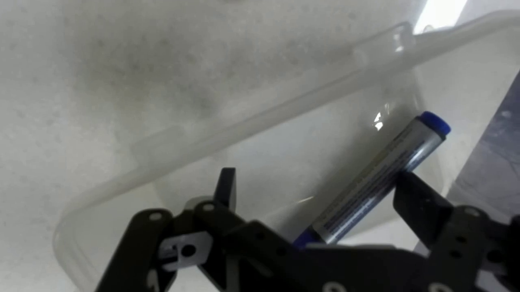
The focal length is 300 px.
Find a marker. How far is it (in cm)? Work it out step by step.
Pixel: (421, 137)
Edges: (360, 173), (383, 197)
Size in pixels = sqrt((383 - 360)^2 + (197 - 173)^2) = 33 px
Actual size: about 1.8 cm
Depth = focal length * actual size / size in pixels = 300 * 1.8 / 33 = 16.4 cm
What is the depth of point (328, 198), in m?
0.18
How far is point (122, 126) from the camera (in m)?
0.16
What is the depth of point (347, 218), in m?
0.17
